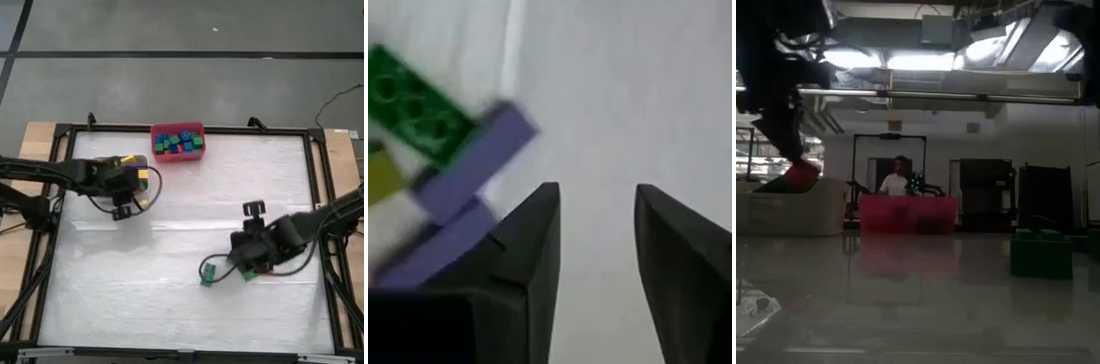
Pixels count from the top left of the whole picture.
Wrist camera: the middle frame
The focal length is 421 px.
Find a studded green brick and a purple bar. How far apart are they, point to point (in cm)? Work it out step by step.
Studded green brick: at (401, 104), depth ≈ 20.3 cm
Purple bar: at (475, 160), depth ≈ 22.8 cm
Gap in the image plane ≈ 4.3 cm
Depth gap = 22.8 − 20.3 = 2.5 cm
Total distance = √(gap in the image plane² + depth gap²) = √(4.3² + 2.5²) = 5.0 cm
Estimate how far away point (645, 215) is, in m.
0.100
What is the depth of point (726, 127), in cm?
32.1
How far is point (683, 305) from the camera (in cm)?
8.1
